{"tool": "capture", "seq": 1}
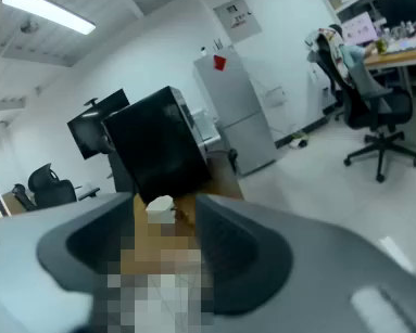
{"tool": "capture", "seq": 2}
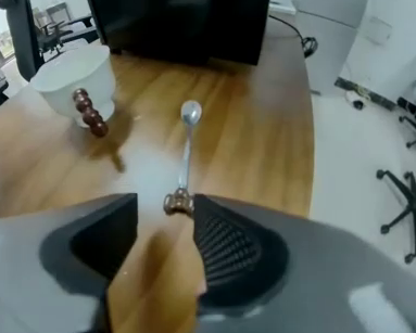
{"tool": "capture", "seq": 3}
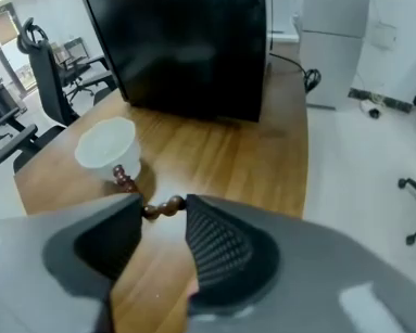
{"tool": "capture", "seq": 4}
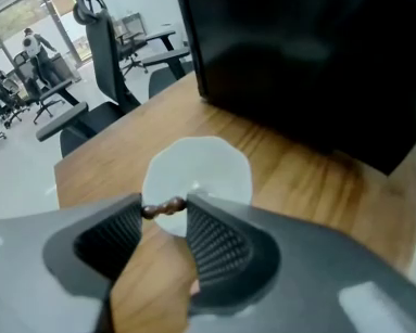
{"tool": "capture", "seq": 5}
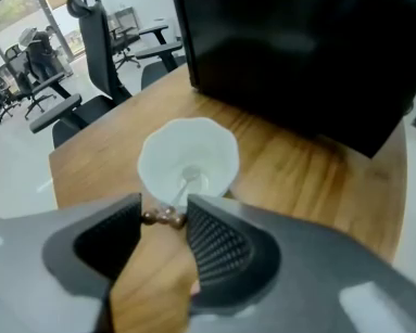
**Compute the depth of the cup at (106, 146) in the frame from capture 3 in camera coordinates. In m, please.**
0.25 metres.

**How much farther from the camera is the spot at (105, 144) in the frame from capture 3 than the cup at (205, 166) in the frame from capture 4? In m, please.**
0.05 metres.

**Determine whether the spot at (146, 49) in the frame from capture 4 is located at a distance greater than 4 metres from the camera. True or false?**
False.

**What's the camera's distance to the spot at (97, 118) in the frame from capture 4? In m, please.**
0.83 metres.

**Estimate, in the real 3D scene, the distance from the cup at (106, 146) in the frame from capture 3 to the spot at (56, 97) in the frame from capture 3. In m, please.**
0.67 metres.

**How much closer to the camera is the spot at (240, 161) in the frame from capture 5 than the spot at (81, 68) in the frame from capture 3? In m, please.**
1.43 metres.

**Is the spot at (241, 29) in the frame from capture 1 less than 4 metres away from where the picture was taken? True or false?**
True.

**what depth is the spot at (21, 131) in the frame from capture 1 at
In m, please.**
2.34 metres.

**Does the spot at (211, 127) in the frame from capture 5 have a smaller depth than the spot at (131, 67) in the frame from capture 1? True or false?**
True.

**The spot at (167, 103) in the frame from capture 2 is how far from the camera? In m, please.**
0.21 metres.

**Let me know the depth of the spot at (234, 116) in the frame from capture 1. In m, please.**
1.86 metres.

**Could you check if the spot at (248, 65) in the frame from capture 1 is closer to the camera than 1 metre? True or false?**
False.

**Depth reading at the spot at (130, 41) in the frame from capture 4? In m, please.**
1.76 metres.

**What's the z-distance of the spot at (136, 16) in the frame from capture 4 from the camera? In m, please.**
2.39 metres.

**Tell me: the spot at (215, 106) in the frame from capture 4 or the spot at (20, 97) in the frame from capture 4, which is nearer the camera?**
The spot at (215, 106) in the frame from capture 4.

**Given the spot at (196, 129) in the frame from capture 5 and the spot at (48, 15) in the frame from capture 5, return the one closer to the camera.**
The spot at (196, 129) in the frame from capture 5.

